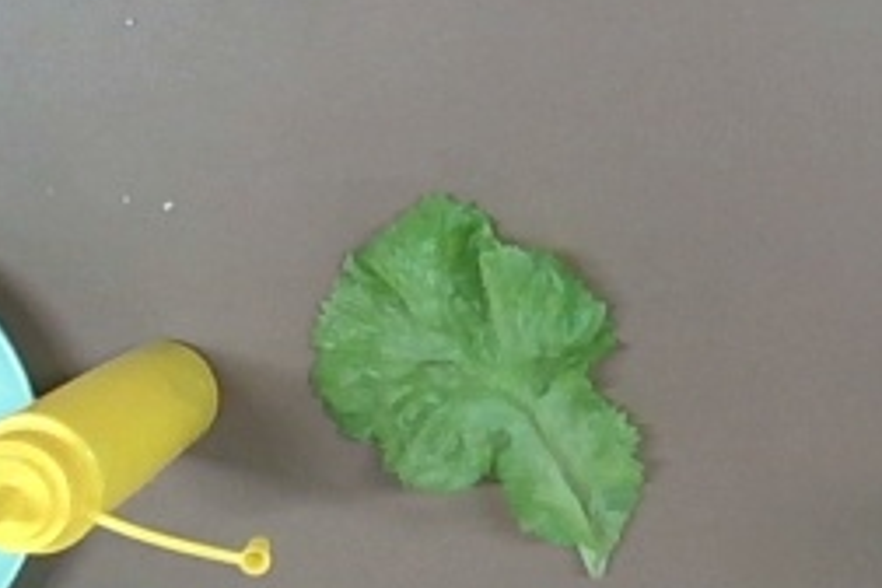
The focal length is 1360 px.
For a viewer looking at a mirror reflection of this photo, which item sits on the right-hand side, the ruffled green lettuce leaf or the yellow squeeze bottle at x=85, y=442?
1) the ruffled green lettuce leaf
2) the yellow squeeze bottle
Answer:
2
If the image is rotated 180 degrees, which side of the ruffled green lettuce leaf does the yellow squeeze bottle at x=85, y=442 end up on: left or right?
1) right
2) left
Answer:
1
